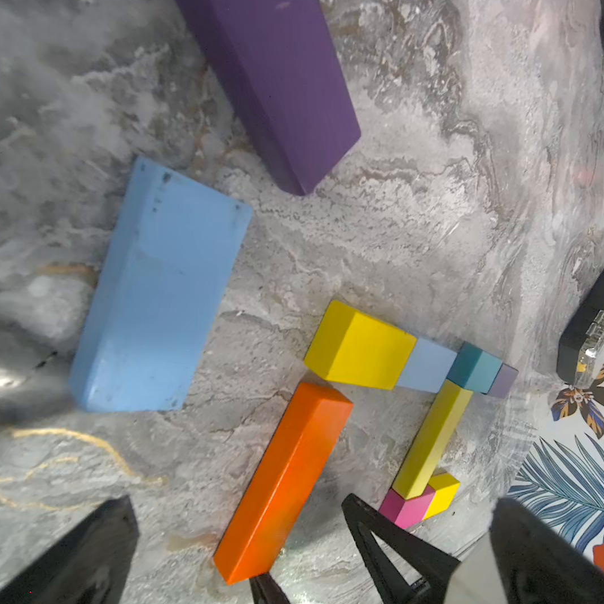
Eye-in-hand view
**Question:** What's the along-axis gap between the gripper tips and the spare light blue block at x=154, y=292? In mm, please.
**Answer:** 25 millimeters

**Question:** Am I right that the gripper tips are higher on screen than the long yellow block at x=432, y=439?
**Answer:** no

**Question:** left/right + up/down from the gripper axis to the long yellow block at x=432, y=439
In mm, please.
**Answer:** right by 89 millimeters; down by 118 millimeters

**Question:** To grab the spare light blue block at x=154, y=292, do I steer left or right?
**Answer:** left

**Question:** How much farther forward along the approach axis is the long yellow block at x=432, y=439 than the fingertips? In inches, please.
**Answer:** 5.7 inches

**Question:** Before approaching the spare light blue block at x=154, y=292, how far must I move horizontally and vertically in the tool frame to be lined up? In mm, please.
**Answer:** left by 40 millimeters; up by 48 millimeters

